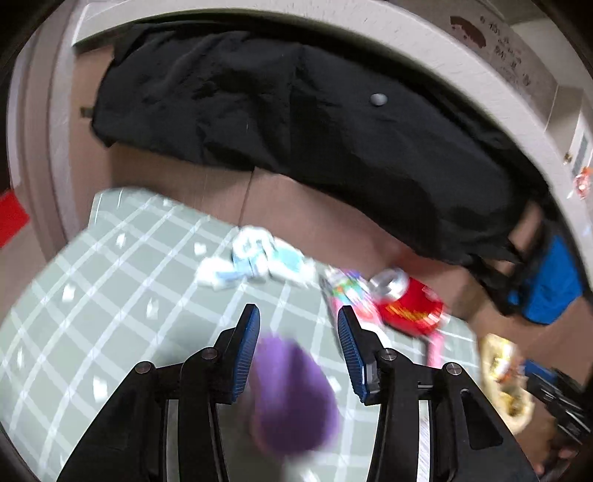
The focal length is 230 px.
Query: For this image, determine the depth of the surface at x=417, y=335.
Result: About 25.1 cm.
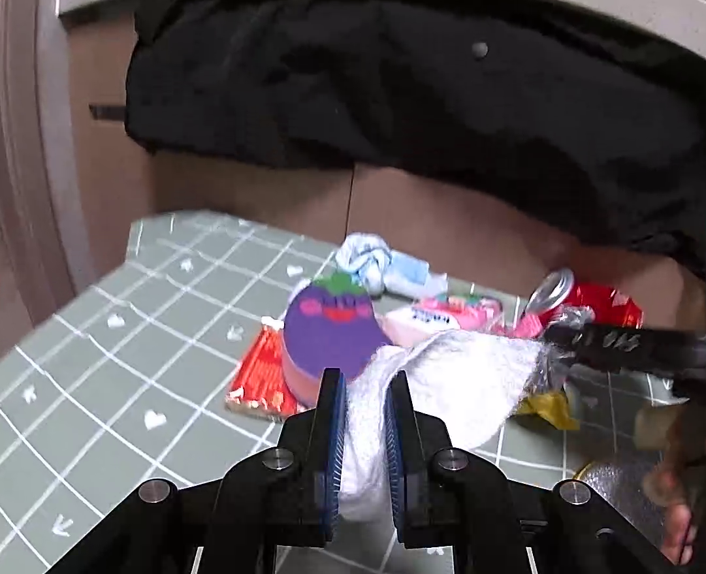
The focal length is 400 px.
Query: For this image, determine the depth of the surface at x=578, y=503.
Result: About 6.0 cm.
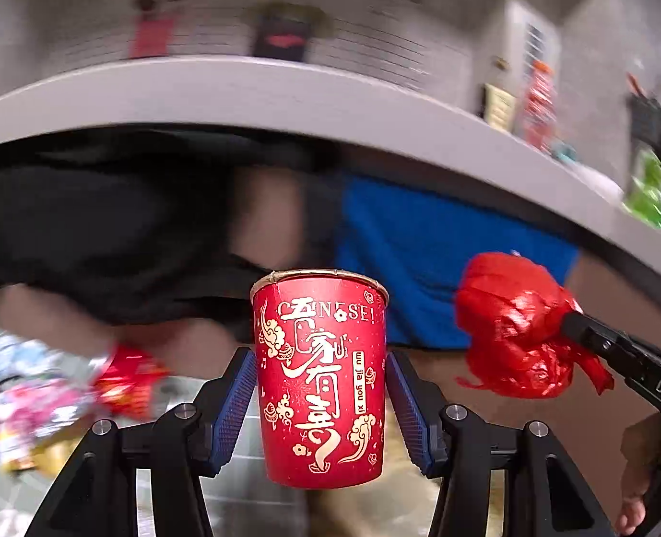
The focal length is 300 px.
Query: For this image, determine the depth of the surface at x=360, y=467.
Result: About 8.3 cm.
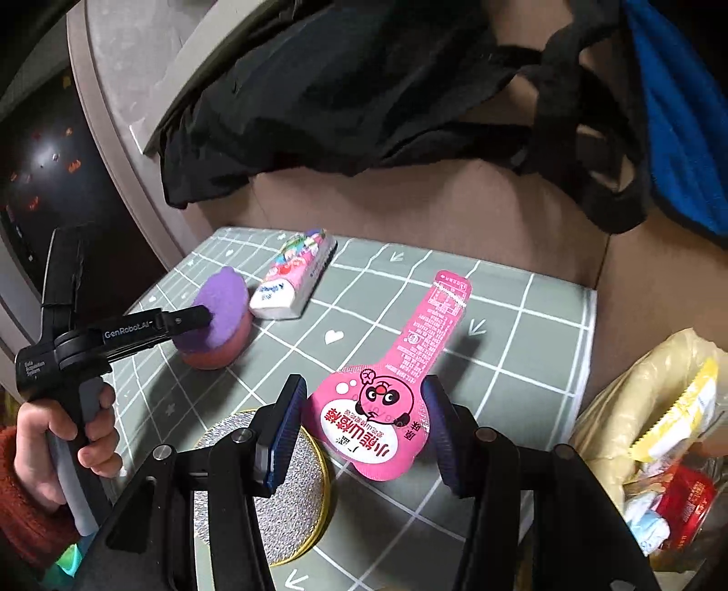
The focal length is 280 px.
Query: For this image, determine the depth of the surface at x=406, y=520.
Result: About 11.3 cm.
